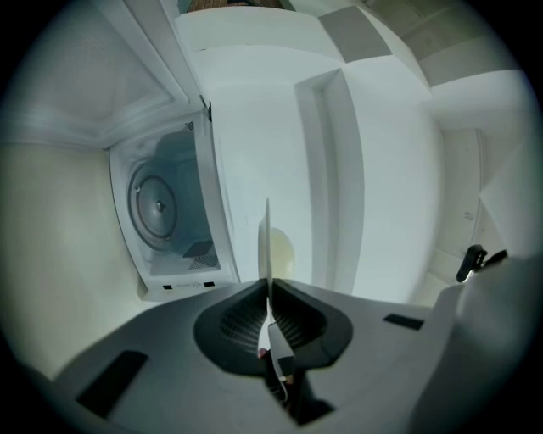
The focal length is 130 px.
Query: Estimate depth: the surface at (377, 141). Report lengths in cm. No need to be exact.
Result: Approximately 39 cm.
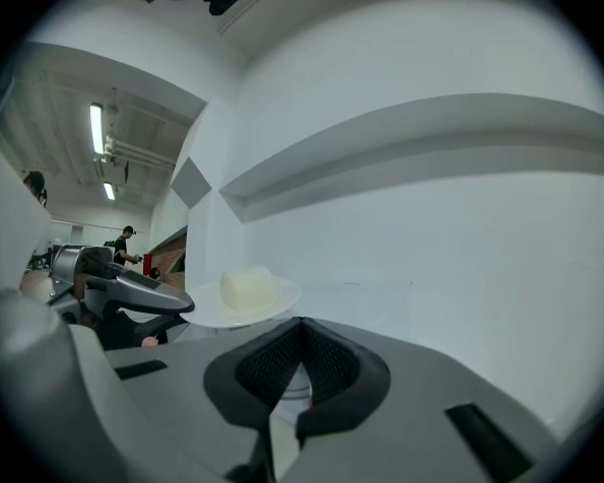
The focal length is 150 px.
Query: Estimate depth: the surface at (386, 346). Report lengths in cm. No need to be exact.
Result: Approximately 6 cm.
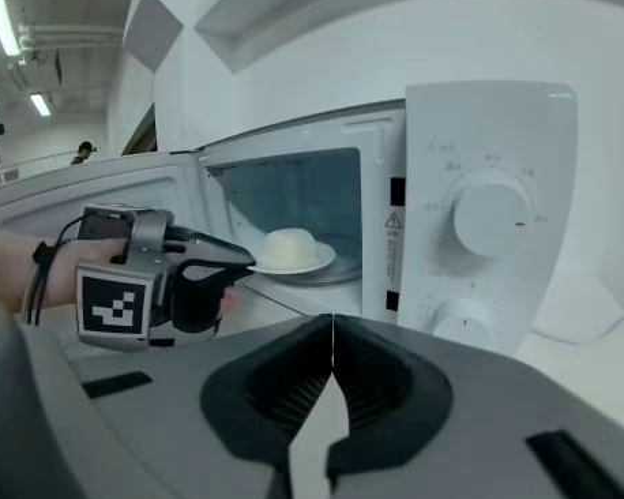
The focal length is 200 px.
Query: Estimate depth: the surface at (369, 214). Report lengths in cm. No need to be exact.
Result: Approximately 16 cm.
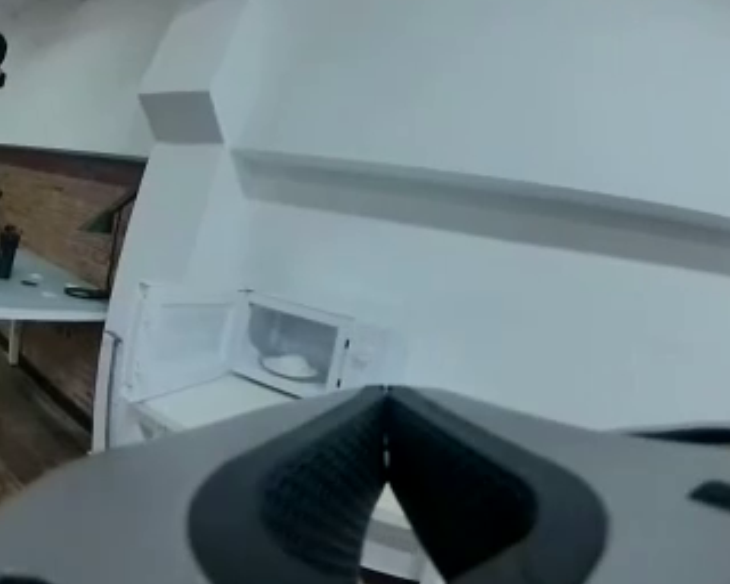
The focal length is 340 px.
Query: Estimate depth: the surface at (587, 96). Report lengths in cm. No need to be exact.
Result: Approximately 85 cm.
